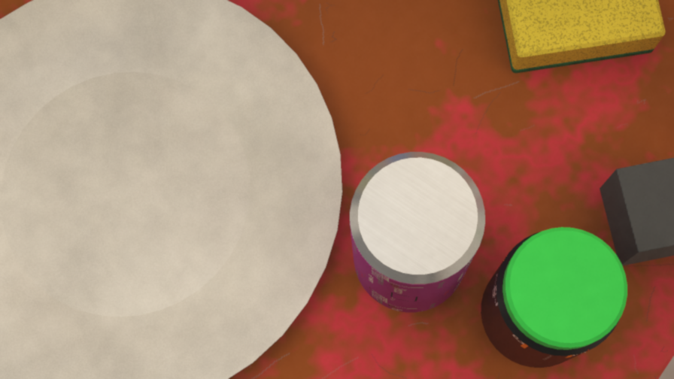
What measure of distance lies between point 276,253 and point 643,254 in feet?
0.683

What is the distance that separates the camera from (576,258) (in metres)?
0.543

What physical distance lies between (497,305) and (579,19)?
19.3 cm

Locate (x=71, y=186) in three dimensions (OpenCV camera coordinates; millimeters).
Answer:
(-160, -2, 669)

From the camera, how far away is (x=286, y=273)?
2.104 feet

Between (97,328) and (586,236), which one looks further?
(97,328)

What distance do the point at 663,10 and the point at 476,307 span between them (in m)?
0.219

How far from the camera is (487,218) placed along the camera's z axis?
660mm

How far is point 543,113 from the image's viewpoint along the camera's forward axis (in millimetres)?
674

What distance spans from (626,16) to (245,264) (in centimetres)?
26.7

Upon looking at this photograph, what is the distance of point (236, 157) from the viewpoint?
0.669 meters

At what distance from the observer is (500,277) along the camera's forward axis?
0.561 metres

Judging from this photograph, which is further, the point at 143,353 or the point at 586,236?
the point at 143,353

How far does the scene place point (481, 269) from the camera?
653 millimetres

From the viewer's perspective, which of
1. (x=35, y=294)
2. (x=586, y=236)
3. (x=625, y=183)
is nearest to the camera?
(x=586, y=236)

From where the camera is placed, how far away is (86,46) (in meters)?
0.683

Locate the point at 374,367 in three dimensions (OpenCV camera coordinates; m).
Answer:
(0.022, 0.103, 0.642)

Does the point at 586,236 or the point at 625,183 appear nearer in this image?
the point at 586,236

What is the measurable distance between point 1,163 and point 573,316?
35.4 centimetres

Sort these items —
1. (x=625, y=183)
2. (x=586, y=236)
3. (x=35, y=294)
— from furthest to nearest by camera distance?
(x=35, y=294)
(x=625, y=183)
(x=586, y=236)

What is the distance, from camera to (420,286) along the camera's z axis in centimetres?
54.3

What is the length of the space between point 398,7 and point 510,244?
0.536ft

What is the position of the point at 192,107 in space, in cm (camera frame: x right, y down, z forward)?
(-8.8, -5.0, 67.8)
